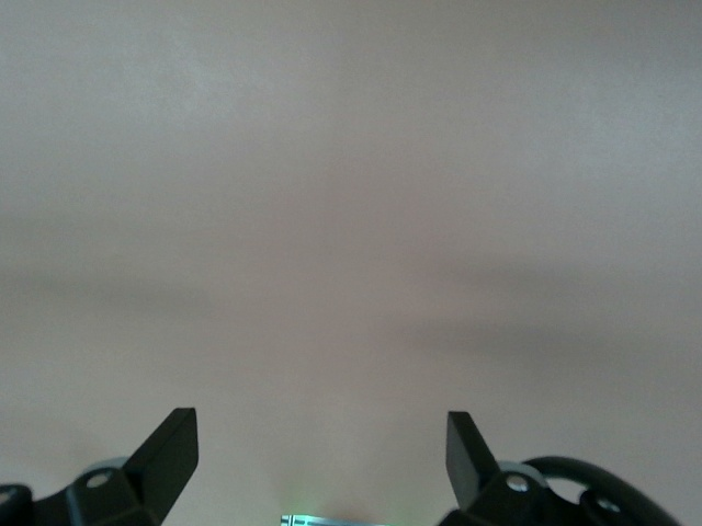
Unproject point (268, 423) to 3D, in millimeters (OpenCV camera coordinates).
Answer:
(-126, 233, 621)

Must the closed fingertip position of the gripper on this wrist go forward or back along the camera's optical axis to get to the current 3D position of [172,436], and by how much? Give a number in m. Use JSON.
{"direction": "back", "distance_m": 0.035}

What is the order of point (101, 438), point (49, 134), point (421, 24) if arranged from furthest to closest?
1. point (101, 438)
2. point (49, 134)
3. point (421, 24)

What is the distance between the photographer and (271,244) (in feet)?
1.822

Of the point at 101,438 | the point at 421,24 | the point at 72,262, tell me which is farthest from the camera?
the point at 101,438

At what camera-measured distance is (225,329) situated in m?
0.586

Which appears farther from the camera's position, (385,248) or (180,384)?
(180,384)

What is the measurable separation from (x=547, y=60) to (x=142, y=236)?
54.9cm

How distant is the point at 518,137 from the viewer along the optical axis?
513mm

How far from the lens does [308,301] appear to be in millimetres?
573

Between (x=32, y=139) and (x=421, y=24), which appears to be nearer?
(x=421, y=24)

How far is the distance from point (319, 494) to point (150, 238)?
0.453 metres

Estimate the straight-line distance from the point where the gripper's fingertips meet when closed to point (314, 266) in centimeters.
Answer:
40.3

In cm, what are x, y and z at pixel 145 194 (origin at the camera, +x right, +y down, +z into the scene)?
(-26.9, -9.1, 54.5)

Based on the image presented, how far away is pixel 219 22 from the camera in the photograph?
49.2 cm

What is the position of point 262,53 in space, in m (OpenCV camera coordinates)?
(-0.108, -0.251, 0.499)

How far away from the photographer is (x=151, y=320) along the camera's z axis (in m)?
0.588

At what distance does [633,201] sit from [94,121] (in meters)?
0.680

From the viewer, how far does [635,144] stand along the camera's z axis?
51.0 cm

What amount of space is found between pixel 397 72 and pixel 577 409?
0.515 metres

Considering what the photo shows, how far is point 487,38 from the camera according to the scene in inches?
19.22

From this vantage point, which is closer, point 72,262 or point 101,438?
point 72,262

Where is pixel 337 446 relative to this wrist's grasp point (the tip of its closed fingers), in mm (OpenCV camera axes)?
(-14, 209, 462)

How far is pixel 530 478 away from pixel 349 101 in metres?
0.473

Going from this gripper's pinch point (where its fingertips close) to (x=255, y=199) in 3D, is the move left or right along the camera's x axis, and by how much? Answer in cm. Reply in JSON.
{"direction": "left", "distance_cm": 11.5}

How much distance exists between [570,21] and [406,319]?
0.406 m

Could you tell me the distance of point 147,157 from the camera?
53.3 centimetres
